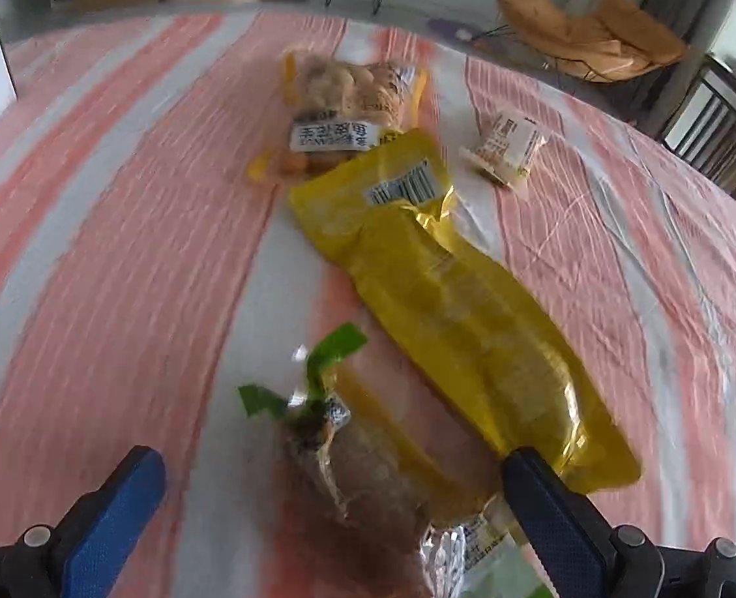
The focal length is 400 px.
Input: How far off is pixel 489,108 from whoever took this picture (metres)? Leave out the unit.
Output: 0.257
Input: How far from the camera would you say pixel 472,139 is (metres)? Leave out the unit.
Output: 0.225
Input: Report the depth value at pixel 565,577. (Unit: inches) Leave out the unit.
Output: 2.5
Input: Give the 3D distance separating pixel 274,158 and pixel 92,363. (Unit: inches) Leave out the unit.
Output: 4.8
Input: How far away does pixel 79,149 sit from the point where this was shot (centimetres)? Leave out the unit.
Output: 16.6
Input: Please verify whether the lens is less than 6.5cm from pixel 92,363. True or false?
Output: False
